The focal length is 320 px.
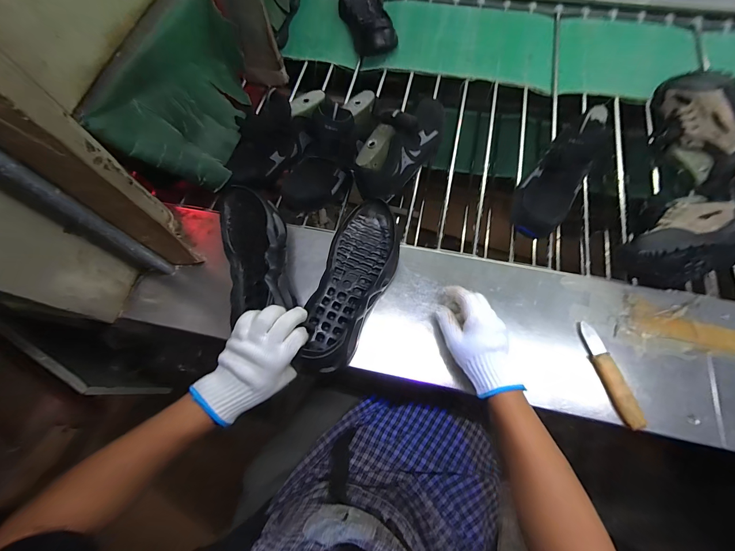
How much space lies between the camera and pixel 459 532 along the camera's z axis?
50.7cm

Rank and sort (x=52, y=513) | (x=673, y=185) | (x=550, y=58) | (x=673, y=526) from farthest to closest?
(x=673, y=526) > (x=550, y=58) > (x=673, y=185) > (x=52, y=513)

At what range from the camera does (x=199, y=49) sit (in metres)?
0.609

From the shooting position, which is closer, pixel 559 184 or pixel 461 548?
pixel 461 548

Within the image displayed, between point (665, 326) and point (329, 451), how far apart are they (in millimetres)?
594

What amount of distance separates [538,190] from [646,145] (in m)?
0.330

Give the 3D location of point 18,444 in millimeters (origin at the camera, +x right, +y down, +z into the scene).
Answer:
(-780, 377, 720)

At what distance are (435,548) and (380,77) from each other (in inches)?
37.51

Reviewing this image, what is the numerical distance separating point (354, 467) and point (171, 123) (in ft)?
2.185

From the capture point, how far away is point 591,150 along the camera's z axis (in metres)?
0.547

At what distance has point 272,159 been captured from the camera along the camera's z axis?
639mm

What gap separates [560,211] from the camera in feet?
1.917

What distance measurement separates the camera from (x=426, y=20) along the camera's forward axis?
2.776ft

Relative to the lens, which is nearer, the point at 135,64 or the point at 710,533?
the point at 135,64

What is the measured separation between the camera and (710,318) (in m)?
0.521

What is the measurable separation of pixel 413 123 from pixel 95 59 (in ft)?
1.585

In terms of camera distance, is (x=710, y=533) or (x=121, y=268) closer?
(x=121, y=268)

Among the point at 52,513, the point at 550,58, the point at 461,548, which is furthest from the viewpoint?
the point at 550,58

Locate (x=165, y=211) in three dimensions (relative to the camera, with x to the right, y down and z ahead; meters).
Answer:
(-0.351, -0.112, 0.561)

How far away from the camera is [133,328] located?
0.679 m

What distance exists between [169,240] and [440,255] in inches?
17.74

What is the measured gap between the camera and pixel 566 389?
0.505 meters

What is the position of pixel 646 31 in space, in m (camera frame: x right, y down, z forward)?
(0.702, -0.613, 0.810)
